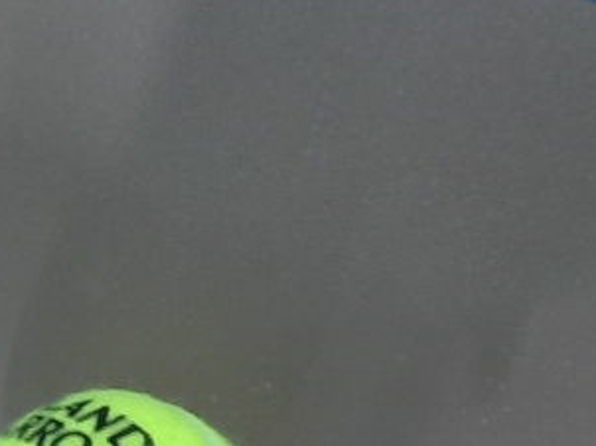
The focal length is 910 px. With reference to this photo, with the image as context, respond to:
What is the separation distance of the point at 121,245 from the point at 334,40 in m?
0.07

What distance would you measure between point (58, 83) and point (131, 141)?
22 mm

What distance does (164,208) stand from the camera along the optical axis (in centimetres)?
21.9

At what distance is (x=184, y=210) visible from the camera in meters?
0.22

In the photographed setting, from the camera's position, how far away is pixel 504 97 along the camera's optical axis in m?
0.22

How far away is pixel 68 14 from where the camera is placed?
21.3 centimetres

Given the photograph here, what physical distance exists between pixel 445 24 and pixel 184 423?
11.0 cm

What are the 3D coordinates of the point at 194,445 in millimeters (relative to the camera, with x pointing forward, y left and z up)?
(180, 21, -44)

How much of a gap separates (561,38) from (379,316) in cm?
7.7

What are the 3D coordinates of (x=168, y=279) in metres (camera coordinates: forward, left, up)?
(0.220, 0.031, -0.014)

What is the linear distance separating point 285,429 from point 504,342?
0.185ft

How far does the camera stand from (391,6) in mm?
219

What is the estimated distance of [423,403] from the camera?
0.745ft

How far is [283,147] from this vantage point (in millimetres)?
220

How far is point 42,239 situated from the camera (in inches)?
8.54

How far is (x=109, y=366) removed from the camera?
0.723ft

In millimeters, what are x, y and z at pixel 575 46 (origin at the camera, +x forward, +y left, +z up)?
(223, -63, 41)

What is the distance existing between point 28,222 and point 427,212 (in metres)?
0.10
